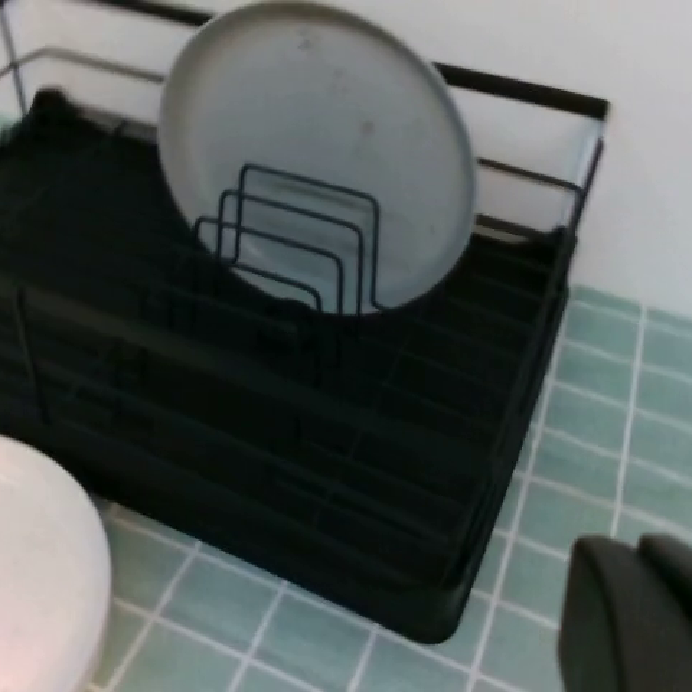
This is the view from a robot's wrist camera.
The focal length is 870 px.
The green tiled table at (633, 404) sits 19.2 inches from the camera.
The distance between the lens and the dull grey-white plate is 20.4 inches.
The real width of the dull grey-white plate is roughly 8.1 inches.
